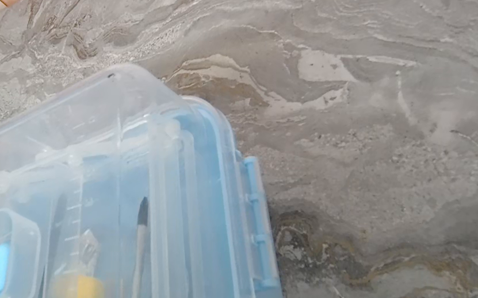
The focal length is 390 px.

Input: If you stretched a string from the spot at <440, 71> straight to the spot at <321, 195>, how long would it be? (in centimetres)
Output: Around 8.1 cm, point to point.
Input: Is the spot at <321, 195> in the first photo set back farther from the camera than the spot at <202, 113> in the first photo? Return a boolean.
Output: True
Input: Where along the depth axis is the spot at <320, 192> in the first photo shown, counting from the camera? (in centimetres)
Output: Around 22.7 cm.
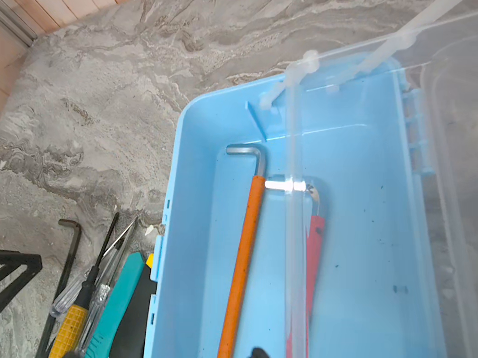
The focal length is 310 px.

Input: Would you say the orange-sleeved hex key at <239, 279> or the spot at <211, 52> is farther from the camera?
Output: The spot at <211, 52> is more distant.
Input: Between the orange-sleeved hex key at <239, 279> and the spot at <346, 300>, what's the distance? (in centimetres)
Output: Straight line: 7.6 cm.
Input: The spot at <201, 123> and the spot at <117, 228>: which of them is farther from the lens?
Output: The more distant is the spot at <117, 228>.
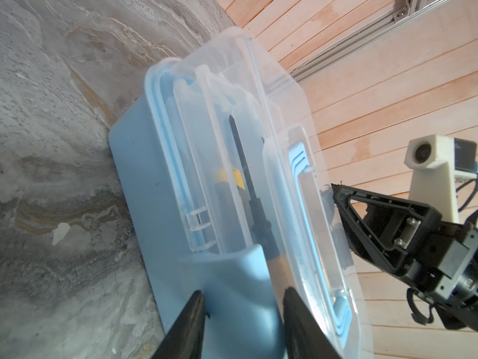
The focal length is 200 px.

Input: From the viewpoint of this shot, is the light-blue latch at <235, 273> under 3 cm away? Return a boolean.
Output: False
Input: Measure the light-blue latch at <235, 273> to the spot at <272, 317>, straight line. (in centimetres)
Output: That's roughly 2.3 cm.
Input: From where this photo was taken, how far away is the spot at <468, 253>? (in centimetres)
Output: I'd say 15.9 cm.
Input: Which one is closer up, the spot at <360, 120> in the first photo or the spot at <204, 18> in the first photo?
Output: It looks like the spot at <360, 120> in the first photo is nearer.
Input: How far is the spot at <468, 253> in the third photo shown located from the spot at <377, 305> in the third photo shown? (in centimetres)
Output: They're about 58.6 cm apart.
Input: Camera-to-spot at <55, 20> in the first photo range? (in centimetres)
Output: It's 41.2 cm away.
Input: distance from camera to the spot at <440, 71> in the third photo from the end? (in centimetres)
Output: Estimated at 22.9 cm.
